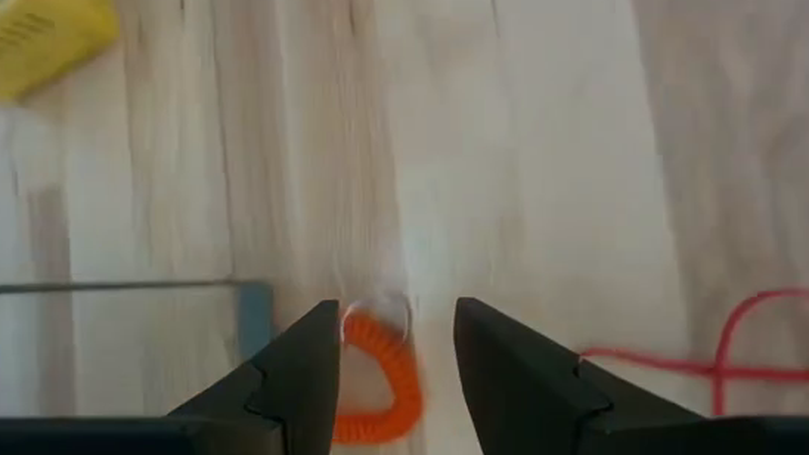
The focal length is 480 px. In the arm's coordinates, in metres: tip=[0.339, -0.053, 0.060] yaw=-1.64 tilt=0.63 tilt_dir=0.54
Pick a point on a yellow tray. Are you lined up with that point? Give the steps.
Yellow tray: pixel (42, 25)
Spot straight below the gripper: (461, 316)
Offset right in the image ≈ -0.164 m
Offset up in the image ≈ 0.124 m
Image right, in the arm's axes = (cos(yaw), sin(yaw)) = (cos(-1.64), sin(-1.64)) = (-0.069, -0.998)
Image up, in the arm's axes = (-sin(yaw), cos(yaw)) = (0.998, -0.069)
Move = offset right · image right + offset up · image up = -0.164 · (-0.069, -0.998) + 0.124 · (0.998, -0.069) = (0.135, 0.155) m
New position = tip + move = (0.339, -0.053) + (0.135, 0.155) = (0.474, 0.102) m
Length of the move = √(0.135² + 0.155²) = 0.206 m
Lined up (within 0.02 m)? 0.206 ≥ 0.02, so no
